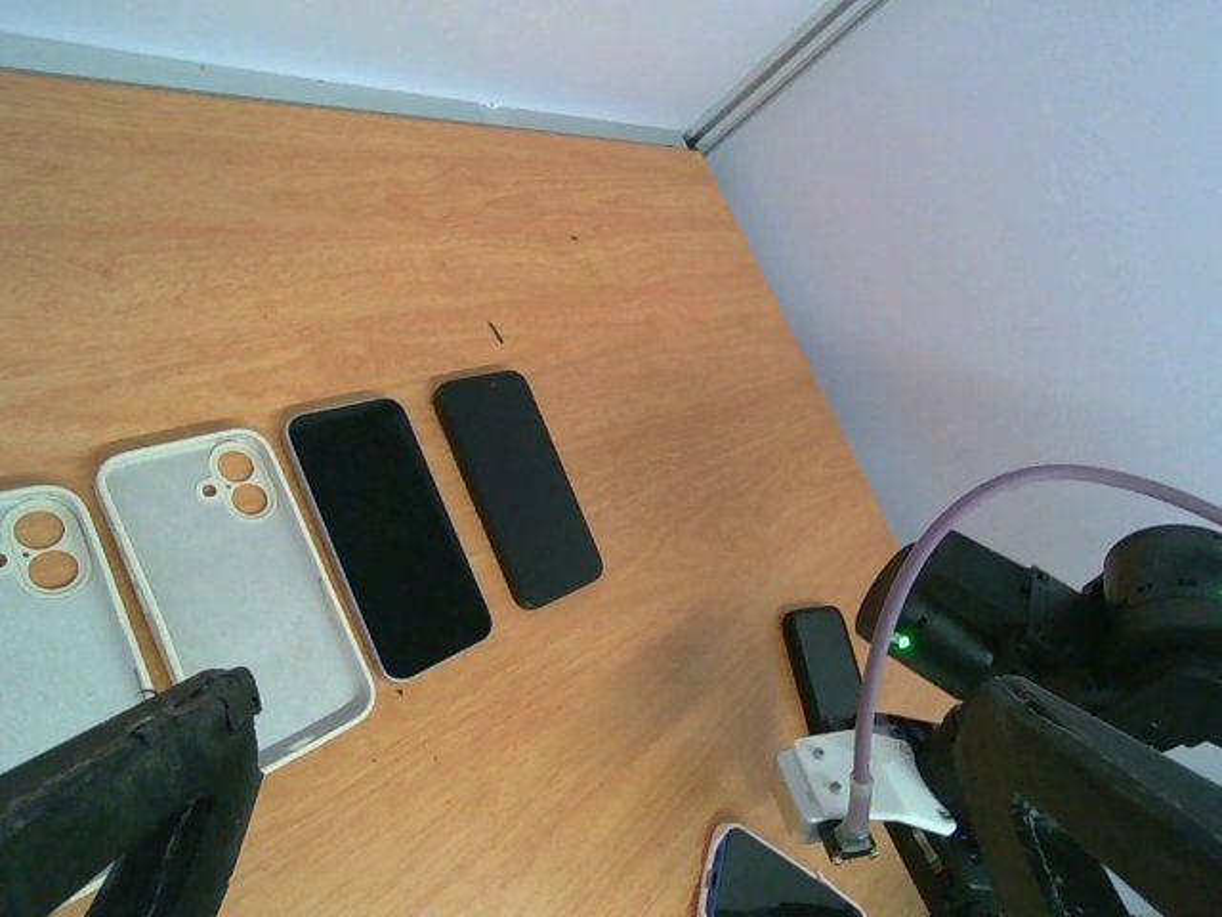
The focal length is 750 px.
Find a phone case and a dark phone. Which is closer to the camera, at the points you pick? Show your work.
Phone case: at (222, 562), depth ≈ 33.5 cm
Dark phone: at (753, 879), depth ≈ 46.2 cm
Comparison: 33.5 < 46.2
Closer to the camera: phone case
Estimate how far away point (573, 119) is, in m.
0.691
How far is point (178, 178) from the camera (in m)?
0.397
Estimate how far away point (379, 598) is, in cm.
37.5
